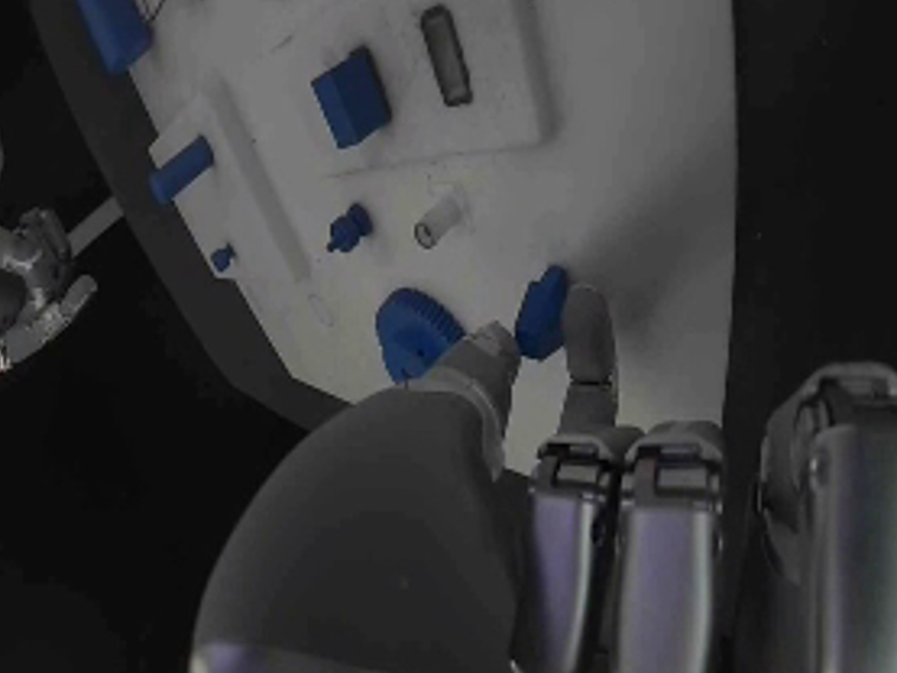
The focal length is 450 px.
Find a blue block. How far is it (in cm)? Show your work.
Pixel: (351, 98)
Endpoints: (338, 65), (368, 133)
Size in pixels = √((368 − 338)² + (133 − 65)²) = 74 px
Real size ≈ 2.0 cm
Depth = focal length × real size ÷ size in pixels = 450 × 2.0 ÷ 74 = 12.2 cm
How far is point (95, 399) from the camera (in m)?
1.072
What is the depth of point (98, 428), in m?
1.073
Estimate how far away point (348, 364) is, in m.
0.313
